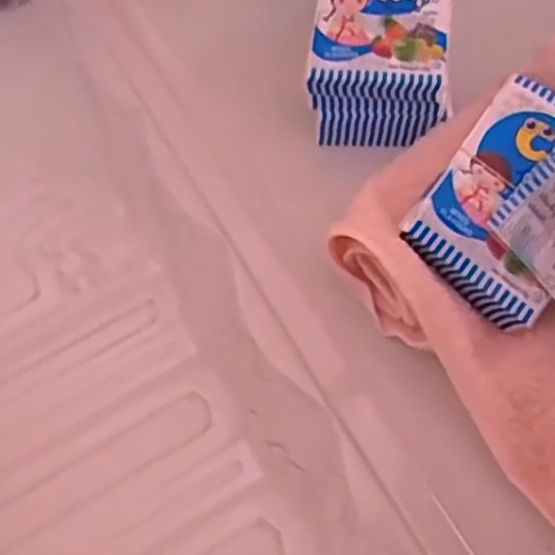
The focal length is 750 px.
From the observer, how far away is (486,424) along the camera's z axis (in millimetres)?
309

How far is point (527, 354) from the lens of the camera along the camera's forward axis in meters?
0.328

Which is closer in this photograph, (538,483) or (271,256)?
(538,483)

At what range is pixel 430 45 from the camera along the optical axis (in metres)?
0.357

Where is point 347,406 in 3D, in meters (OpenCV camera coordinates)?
(0.031, 0.055, 0.326)

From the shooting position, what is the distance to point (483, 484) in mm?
315

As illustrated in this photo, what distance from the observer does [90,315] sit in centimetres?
36.2

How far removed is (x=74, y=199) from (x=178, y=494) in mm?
162

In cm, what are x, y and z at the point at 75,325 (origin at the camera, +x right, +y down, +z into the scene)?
(-9.5, 2.2, 36.1)

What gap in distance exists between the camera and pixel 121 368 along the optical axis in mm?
351

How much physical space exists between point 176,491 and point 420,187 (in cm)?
17.4

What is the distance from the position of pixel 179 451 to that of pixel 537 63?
9.99 inches

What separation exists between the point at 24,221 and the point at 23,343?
0.222 ft

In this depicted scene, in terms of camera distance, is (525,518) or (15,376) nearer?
(525,518)

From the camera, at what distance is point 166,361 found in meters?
0.348

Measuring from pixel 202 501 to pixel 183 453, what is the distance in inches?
0.86

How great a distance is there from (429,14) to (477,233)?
0.124 meters

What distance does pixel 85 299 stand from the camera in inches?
14.36

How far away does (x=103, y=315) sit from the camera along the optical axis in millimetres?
361

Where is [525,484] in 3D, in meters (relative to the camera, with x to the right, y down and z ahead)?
(0.100, 0.083, 0.304)
